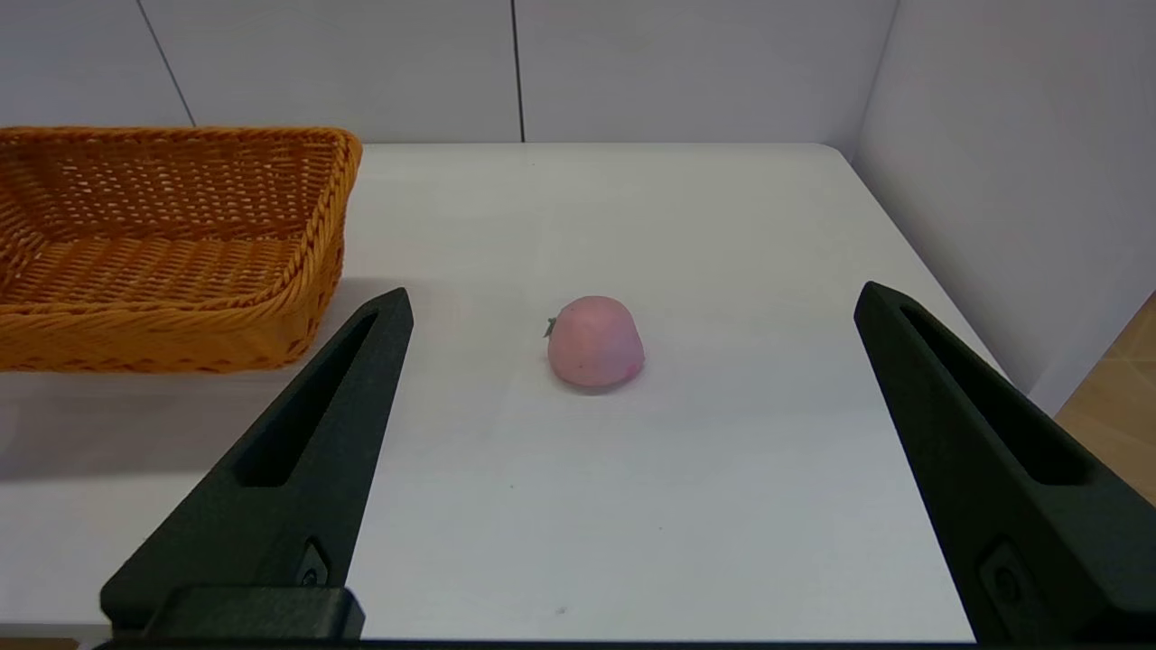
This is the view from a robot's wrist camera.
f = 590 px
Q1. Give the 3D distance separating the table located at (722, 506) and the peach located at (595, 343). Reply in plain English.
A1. The distance from the table located at (722, 506) to the peach located at (595, 343) is 116 millimeters.

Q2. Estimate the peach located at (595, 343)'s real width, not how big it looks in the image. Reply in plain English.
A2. The estimated width of the peach located at (595, 343) is 60 millimeters.

